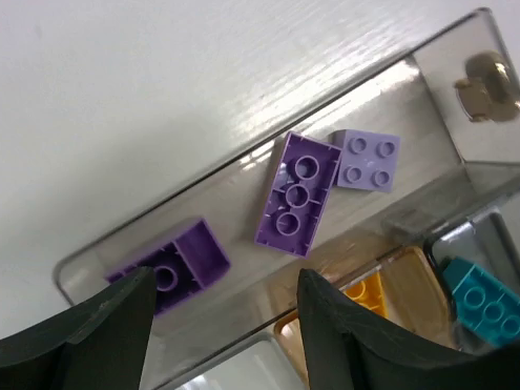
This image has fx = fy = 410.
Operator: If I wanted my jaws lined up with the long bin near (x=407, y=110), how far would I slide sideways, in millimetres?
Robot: right: 104
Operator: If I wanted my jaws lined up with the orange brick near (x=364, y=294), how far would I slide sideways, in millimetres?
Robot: right: 78
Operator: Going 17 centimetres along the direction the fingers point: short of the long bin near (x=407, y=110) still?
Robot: no
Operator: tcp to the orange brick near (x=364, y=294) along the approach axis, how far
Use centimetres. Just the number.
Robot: 4
